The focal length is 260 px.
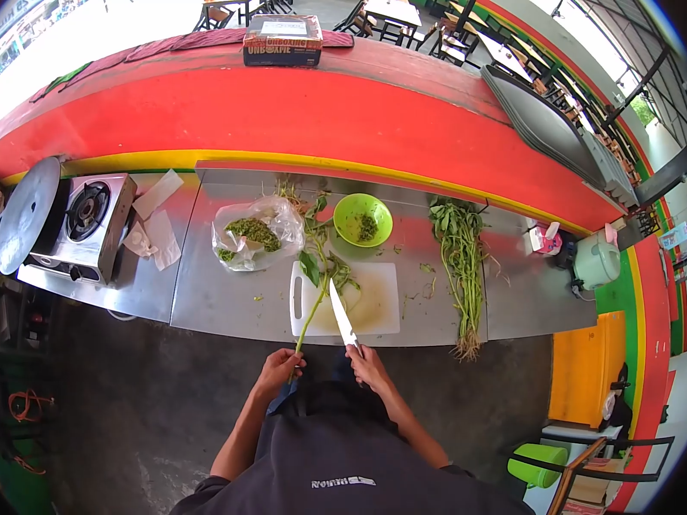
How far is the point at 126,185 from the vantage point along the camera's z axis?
624mm

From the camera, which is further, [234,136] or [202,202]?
[202,202]

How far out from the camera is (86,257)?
20.21 inches

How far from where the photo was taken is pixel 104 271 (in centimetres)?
54.3

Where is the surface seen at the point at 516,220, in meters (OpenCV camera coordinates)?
(0.808, -0.169, 1.024)

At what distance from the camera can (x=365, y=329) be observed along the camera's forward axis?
0.716 m

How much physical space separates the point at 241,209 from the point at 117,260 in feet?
1.662

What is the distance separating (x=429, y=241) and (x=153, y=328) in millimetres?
1549

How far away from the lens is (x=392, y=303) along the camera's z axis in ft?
2.461

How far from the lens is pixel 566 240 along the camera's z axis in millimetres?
926

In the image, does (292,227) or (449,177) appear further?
(449,177)

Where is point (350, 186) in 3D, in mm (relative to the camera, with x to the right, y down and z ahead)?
(26, -245, 887)

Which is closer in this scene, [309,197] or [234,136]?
[234,136]

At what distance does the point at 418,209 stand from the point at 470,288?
33.1 centimetres

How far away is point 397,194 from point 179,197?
2.503ft

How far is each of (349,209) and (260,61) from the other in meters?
0.508

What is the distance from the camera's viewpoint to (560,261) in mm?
958

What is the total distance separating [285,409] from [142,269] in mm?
608

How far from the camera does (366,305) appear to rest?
739 mm

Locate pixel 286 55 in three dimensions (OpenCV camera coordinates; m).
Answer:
(-0.114, -0.432, 0.431)

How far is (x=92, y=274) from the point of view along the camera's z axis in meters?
0.531
